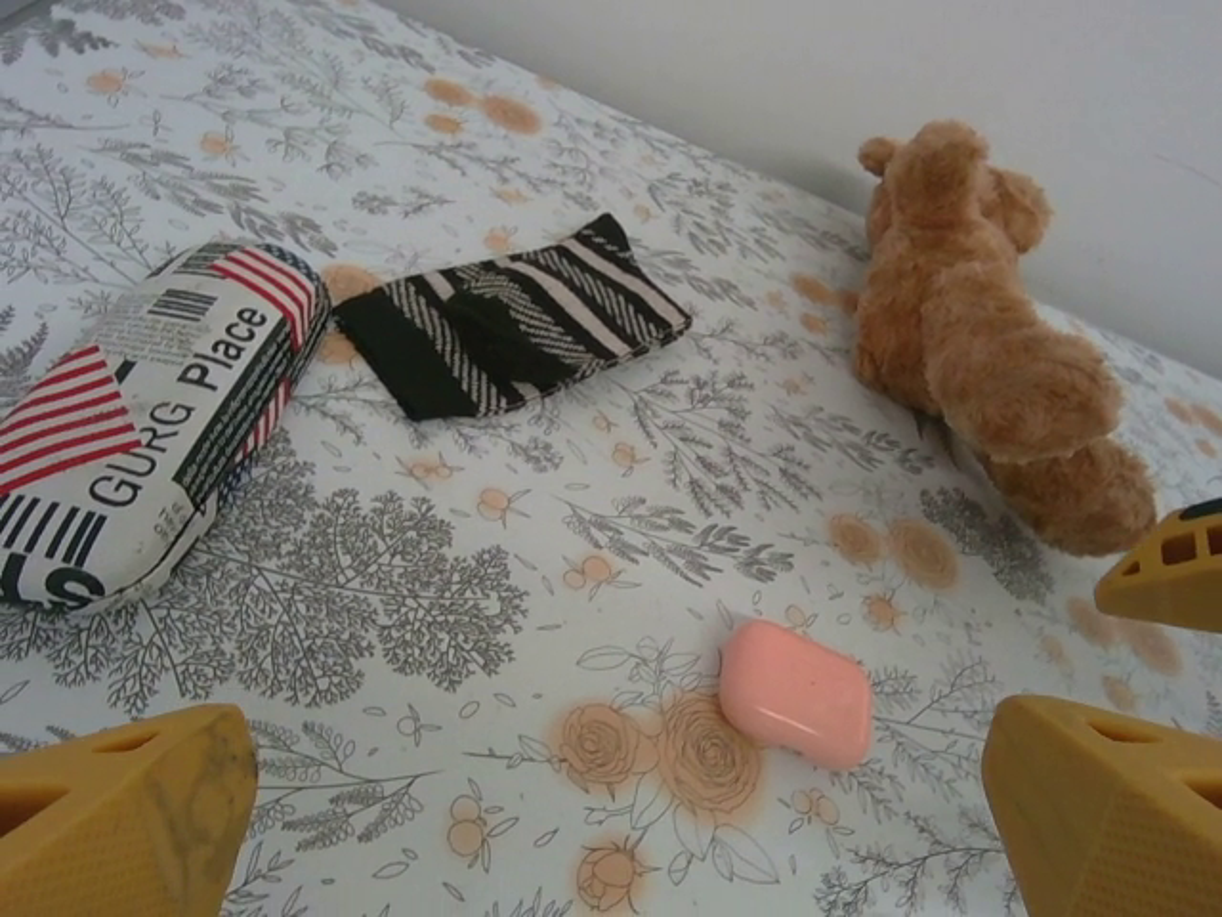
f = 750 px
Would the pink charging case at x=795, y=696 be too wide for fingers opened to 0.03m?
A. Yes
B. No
A
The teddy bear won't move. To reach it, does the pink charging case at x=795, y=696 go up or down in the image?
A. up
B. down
A
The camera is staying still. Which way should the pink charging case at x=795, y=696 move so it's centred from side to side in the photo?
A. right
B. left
B
